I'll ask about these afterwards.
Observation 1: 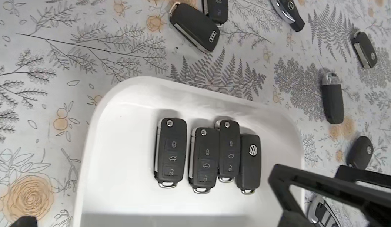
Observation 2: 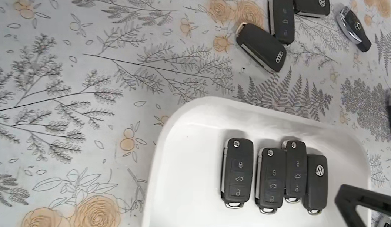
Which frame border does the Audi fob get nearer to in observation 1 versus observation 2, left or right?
left

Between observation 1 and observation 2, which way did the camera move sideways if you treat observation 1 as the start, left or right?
left

